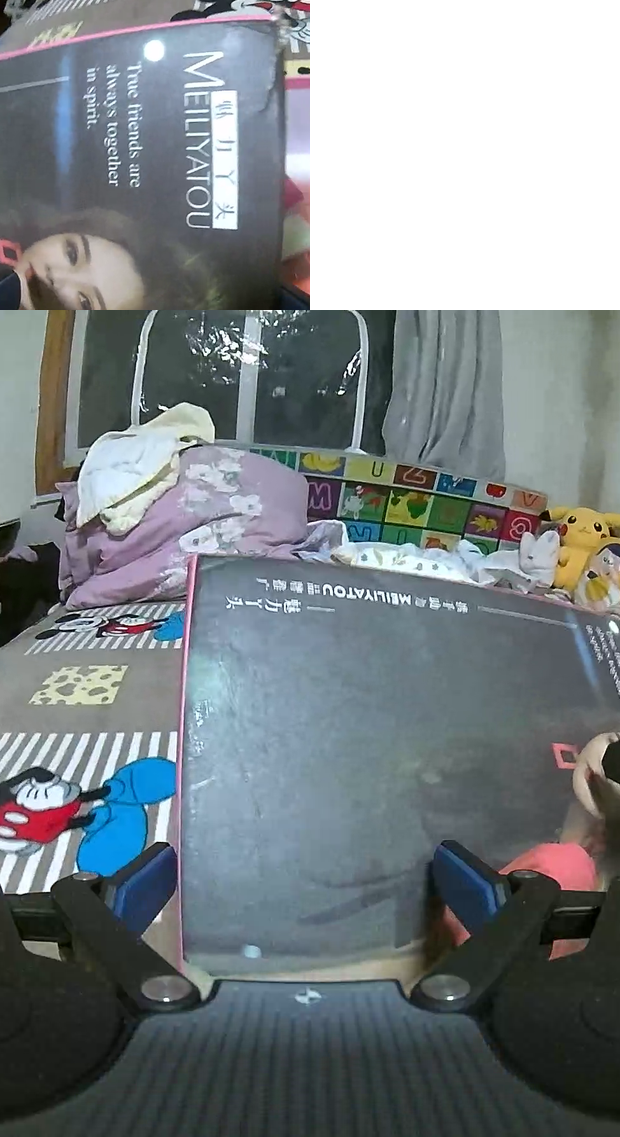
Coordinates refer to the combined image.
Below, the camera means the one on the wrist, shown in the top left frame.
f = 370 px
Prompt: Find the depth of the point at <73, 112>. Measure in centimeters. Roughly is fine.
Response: Around 13 centimeters.

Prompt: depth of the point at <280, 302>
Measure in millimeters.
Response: The depth is 96 millimeters.

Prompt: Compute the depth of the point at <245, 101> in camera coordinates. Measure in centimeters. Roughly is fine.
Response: Roughly 11 centimeters.

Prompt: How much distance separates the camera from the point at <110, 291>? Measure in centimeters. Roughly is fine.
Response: It's roughly 12 centimeters from the lens.

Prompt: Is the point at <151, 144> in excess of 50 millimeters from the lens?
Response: Yep

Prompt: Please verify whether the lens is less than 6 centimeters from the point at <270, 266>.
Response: Nope

